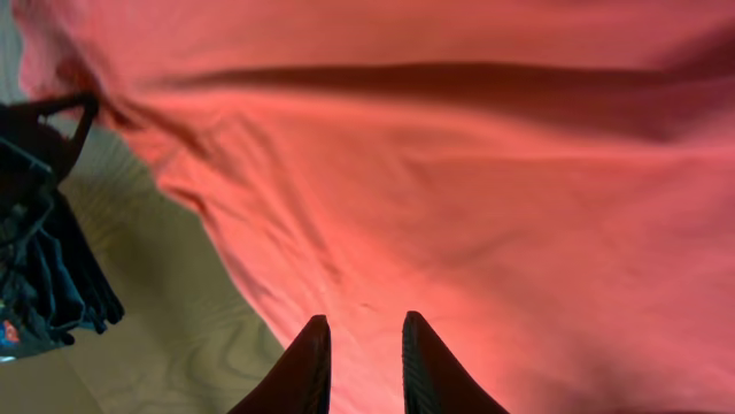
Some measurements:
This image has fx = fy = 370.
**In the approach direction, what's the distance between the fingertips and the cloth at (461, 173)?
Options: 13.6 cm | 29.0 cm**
13.6 cm

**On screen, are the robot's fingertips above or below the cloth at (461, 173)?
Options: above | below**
below

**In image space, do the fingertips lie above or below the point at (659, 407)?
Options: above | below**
above

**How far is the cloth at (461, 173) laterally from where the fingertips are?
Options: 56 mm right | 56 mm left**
56 mm right

